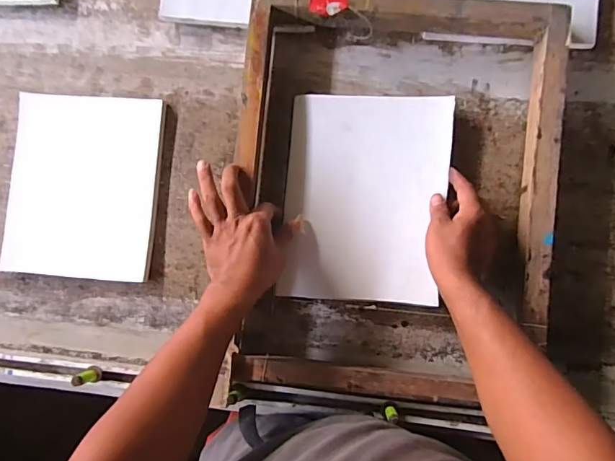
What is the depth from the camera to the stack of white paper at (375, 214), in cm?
60.9
